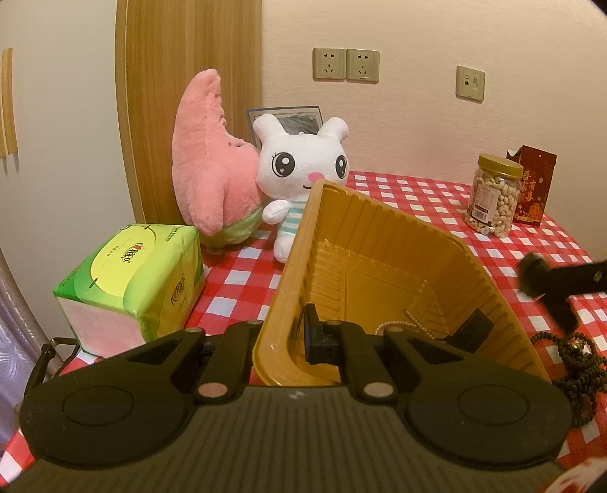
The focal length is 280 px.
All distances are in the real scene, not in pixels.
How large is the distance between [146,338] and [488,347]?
0.29 m

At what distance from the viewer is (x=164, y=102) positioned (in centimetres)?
32.6

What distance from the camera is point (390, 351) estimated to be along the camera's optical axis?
0.08m

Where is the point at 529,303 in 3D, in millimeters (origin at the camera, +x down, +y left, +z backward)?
(87, -318, -280)

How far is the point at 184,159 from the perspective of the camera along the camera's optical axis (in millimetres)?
342

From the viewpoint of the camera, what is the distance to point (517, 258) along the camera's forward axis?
1.232 ft

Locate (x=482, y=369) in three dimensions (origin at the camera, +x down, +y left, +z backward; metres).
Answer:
(0.036, -0.052, -0.060)

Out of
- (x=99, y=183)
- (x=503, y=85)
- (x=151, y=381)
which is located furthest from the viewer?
(x=503, y=85)

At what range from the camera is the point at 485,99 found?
0.58 m

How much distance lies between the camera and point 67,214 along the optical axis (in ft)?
1.19

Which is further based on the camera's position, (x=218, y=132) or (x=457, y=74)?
(x=457, y=74)

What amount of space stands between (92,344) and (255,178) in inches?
10.56

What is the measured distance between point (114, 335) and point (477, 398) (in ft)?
0.78

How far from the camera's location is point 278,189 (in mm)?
341

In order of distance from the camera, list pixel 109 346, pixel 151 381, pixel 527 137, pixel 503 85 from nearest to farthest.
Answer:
1. pixel 151 381
2. pixel 109 346
3. pixel 503 85
4. pixel 527 137

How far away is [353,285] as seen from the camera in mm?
274

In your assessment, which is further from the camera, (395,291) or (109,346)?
(395,291)

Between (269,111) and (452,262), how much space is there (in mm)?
479

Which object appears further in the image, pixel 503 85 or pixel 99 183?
pixel 503 85

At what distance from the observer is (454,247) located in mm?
307

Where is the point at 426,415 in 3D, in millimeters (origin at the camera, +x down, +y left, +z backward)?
(38, -28, -47)

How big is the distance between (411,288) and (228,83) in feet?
1.64

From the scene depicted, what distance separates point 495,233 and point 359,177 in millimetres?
376
